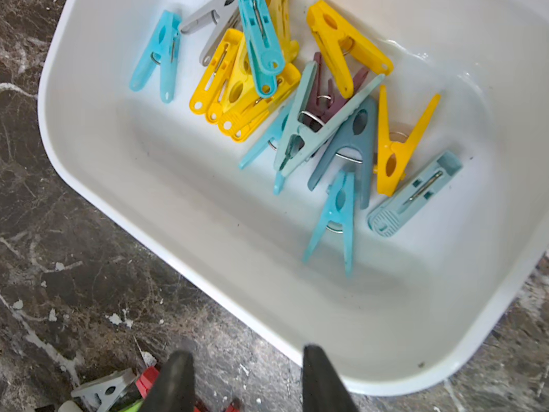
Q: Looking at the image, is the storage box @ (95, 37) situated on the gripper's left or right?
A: Relative to the end effector, the storage box falls on the left.
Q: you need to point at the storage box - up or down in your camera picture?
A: In the camera picture, the jaws need to travel toward the storage box by going up.
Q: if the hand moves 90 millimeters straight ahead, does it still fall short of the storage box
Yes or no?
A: yes
